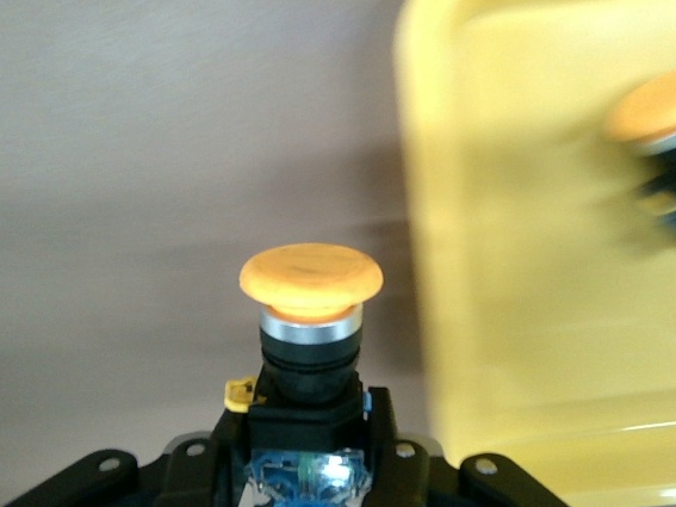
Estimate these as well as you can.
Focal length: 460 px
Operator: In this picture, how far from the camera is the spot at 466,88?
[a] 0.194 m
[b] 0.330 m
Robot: [a]
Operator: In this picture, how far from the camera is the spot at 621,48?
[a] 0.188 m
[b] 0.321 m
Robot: [a]
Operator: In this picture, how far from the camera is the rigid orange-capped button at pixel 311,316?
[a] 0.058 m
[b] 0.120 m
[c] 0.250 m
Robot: [b]
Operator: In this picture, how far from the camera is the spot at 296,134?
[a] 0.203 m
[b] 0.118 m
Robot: [a]
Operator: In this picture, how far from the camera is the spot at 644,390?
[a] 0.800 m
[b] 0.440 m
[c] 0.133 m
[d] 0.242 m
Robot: [d]
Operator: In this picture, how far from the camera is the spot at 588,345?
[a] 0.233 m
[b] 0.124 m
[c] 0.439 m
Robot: [a]
